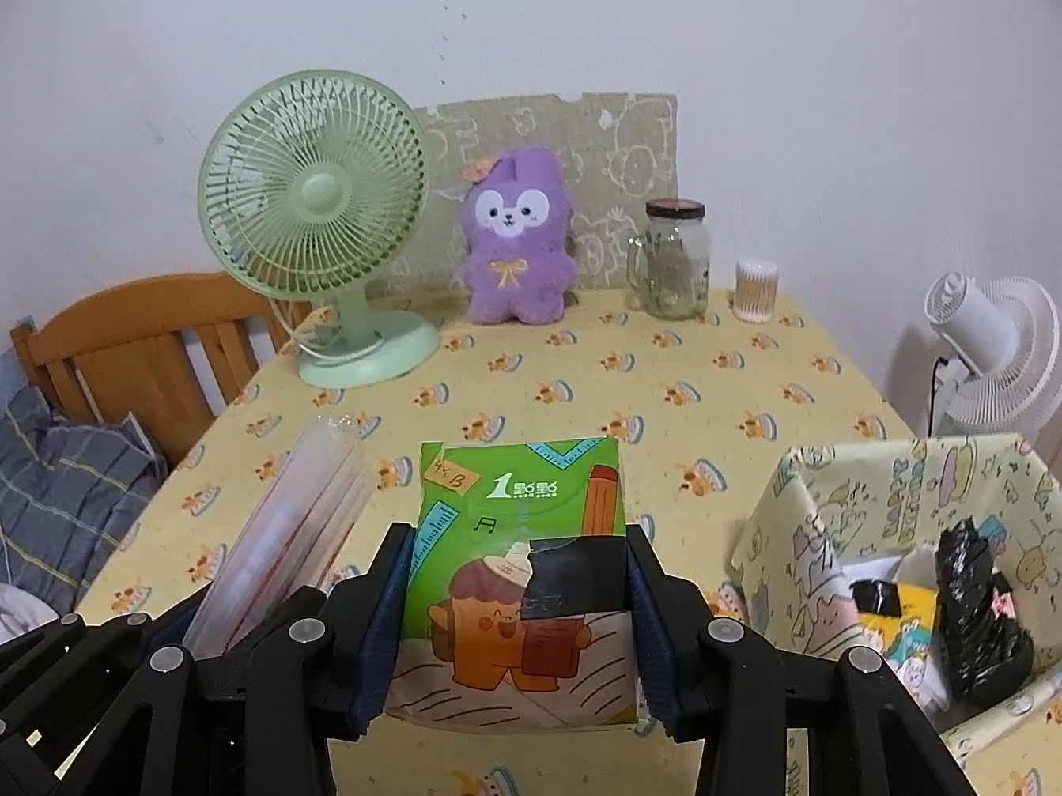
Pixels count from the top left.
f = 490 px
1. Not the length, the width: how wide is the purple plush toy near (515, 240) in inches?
5 inches
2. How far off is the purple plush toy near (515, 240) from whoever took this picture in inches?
21 inches
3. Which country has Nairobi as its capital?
Kenya
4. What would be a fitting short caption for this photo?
Gripper holding a cartoon-printed packet
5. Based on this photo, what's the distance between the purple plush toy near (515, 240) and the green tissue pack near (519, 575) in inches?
20 inches
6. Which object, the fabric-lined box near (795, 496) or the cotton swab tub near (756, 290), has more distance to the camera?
The cotton swab tub
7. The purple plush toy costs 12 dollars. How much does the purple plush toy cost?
The purple plush toy costs 12 dollars.
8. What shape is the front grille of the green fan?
Round
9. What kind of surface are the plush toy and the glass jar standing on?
A table with a patterned yellow cloth
